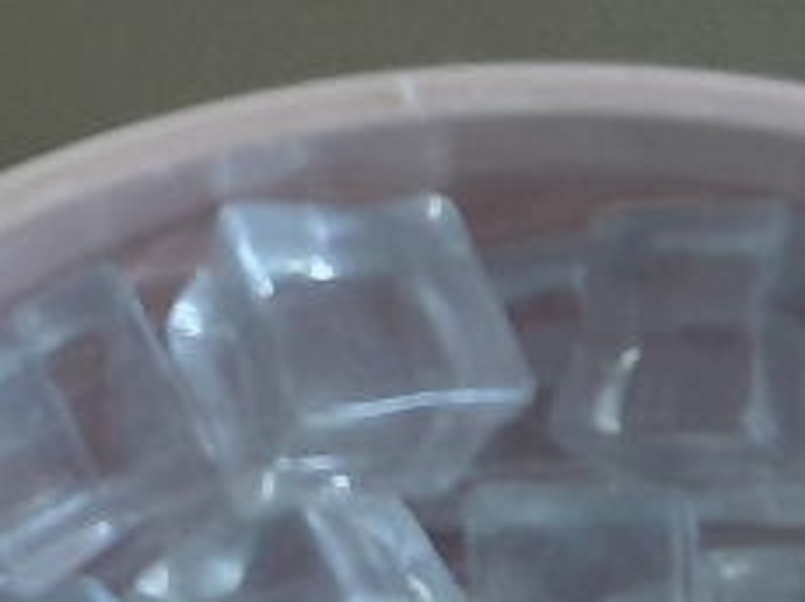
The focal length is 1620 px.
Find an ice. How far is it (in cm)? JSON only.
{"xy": [348, 348], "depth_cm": 14.3}
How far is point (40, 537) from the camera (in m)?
0.15
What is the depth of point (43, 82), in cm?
21.9
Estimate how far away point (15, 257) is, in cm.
13.1
